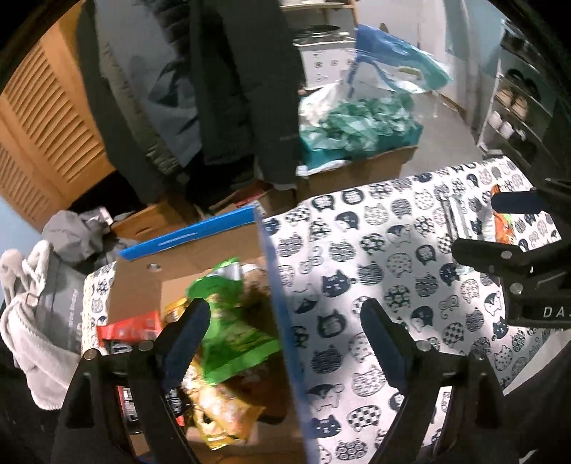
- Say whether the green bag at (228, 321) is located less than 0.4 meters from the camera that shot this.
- yes
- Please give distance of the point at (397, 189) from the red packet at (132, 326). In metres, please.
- Roughly 0.436 meters in a straight line.
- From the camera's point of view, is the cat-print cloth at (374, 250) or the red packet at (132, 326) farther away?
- The more distant is the cat-print cloth.
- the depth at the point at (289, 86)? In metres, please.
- Close to 0.342 meters.
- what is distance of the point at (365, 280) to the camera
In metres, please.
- Close to 0.276 meters.
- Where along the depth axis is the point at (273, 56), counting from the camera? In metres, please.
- About 0.296 meters.
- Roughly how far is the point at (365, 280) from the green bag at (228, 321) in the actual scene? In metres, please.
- Around 0.188 meters, point to point.
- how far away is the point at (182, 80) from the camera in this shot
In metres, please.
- Around 0.377 meters.
